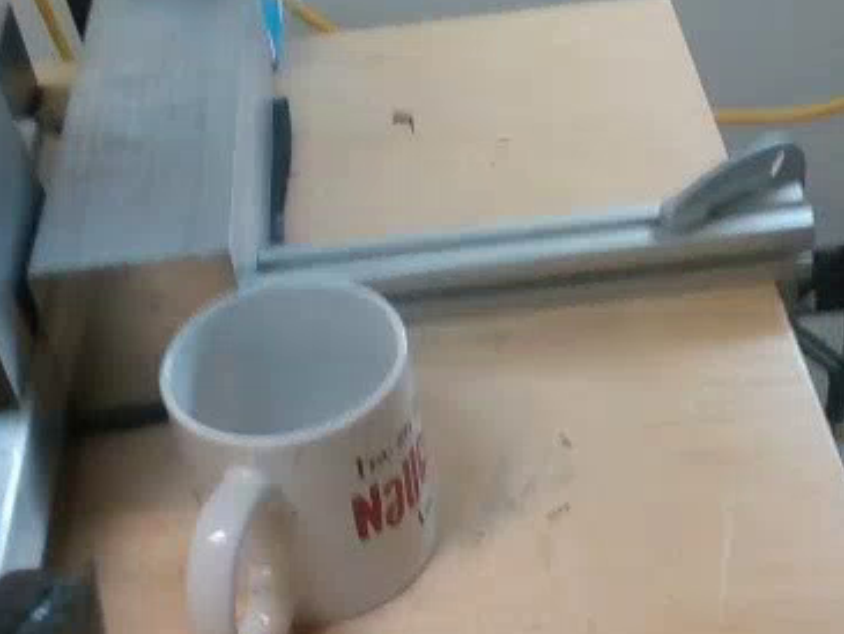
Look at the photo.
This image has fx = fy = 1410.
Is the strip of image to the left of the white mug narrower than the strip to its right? yes
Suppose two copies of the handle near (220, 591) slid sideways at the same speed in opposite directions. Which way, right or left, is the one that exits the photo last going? right
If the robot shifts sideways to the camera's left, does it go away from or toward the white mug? toward
